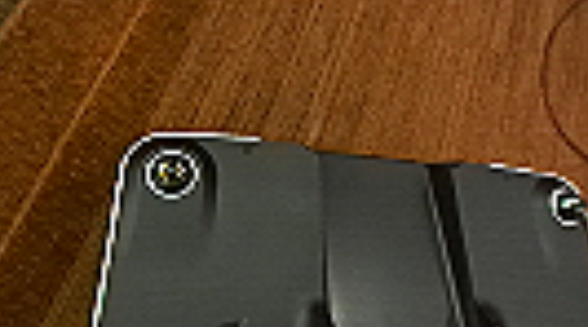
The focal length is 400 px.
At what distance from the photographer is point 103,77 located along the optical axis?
727 mm

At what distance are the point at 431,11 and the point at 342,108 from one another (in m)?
0.379

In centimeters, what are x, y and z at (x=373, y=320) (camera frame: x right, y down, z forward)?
(9.1, 17.9, 45.3)

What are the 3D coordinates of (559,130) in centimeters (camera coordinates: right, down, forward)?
(68.5, -8.6, 101.9)

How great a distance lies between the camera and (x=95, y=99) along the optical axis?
714 mm

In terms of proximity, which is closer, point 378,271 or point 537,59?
point 378,271

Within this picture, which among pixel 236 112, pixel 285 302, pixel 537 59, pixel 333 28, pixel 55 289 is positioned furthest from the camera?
pixel 537 59

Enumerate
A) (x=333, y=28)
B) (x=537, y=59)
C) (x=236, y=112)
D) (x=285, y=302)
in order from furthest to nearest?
(x=537, y=59) → (x=333, y=28) → (x=236, y=112) → (x=285, y=302)

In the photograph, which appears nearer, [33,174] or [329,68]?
[33,174]

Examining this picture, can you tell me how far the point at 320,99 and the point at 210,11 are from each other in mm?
284

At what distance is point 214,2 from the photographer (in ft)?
2.703

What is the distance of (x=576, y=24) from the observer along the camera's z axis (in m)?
1.128

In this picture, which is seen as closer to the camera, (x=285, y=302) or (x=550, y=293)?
(x=285, y=302)

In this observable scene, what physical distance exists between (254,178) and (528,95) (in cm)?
87.7

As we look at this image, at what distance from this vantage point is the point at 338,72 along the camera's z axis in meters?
0.866

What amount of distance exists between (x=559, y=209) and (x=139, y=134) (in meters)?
0.677

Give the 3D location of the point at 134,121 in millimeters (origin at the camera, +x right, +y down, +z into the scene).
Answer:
(-282, -74, 721)

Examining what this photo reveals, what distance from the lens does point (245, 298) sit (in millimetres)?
403

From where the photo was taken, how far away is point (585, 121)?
1054 mm

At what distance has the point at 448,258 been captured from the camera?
1.693ft

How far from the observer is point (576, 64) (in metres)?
1.091

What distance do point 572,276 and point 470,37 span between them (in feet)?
2.202

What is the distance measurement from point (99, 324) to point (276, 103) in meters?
0.529
